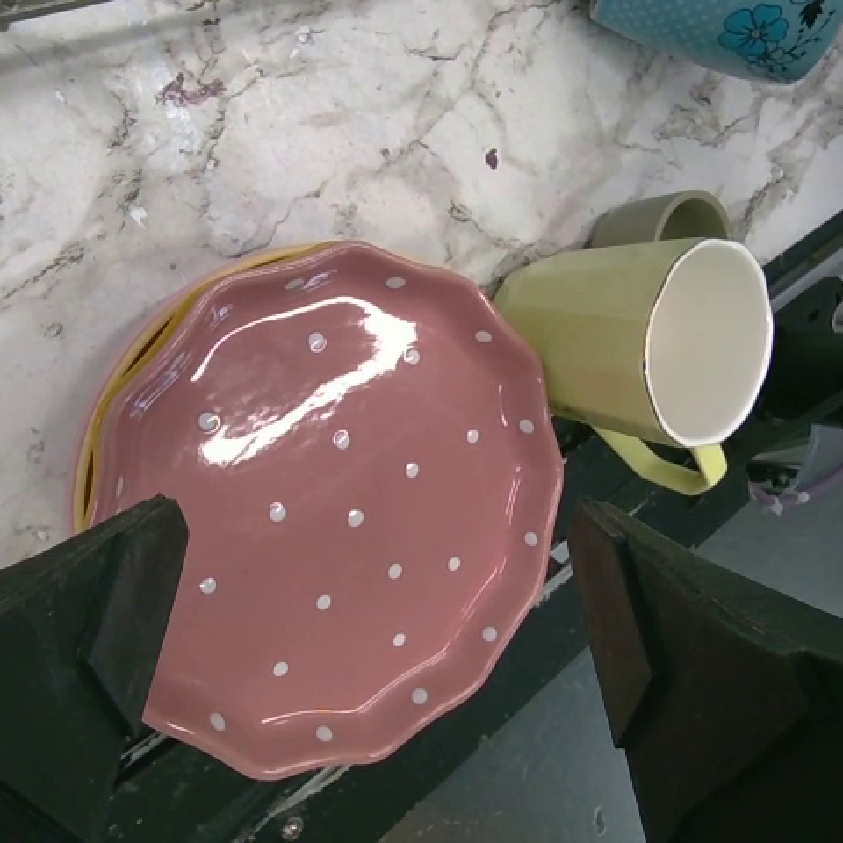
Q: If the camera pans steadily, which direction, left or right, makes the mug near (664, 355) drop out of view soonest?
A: Left
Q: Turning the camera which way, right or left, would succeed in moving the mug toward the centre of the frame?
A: Right
